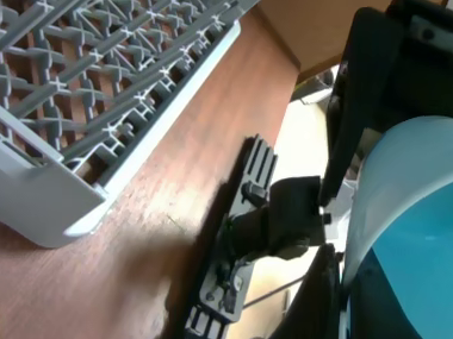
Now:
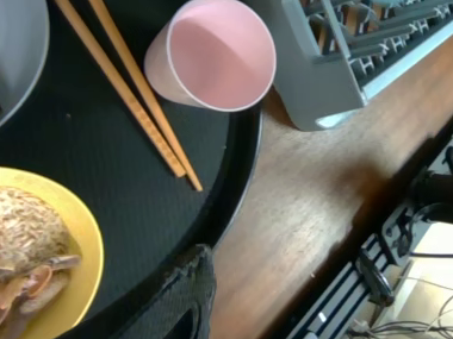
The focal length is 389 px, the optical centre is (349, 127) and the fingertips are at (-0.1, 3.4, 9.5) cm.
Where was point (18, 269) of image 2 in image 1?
out of view
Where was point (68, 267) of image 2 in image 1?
out of view
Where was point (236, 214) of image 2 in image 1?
out of view
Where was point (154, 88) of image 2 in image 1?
out of view
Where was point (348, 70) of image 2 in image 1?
[68, 172]
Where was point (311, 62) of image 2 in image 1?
[22, 177]
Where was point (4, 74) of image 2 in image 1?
out of view
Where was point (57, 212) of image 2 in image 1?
out of view
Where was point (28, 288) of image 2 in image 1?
out of view
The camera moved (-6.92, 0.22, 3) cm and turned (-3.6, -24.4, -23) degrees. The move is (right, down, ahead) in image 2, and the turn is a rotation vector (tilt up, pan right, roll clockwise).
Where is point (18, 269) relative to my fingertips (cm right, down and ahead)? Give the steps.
Same point in image 1: out of view, so can't triangulate
Depth by eye ≈ 23.3 cm
Right of the camera ≈ -20.1 cm
Down from the camera ≈ 8.7 cm
From the fingertips = (right, down, depth) − fingertips = (-20.1, 8.7, 23.3) − (-0.1, 3.4, 9.5) = (-20.0, 5.3, 13.8) cm
Between the fingers? no
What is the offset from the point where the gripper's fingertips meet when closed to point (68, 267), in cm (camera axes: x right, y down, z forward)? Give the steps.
Same point in image 1: out of view, so can't triangulate
Depth by eye ≈ 24.7 cm
Right of the camera ≈ -18.1 cm
Down from the camera ≈ 9.0 cm
From the fingertips = (right, down, depth) − fingertips = (-18.1, 9.0, 24.7) − (-0.1, 3.4, 9.5) = (-18.0, 5.6, 15.2) cm
Between the fingers? no
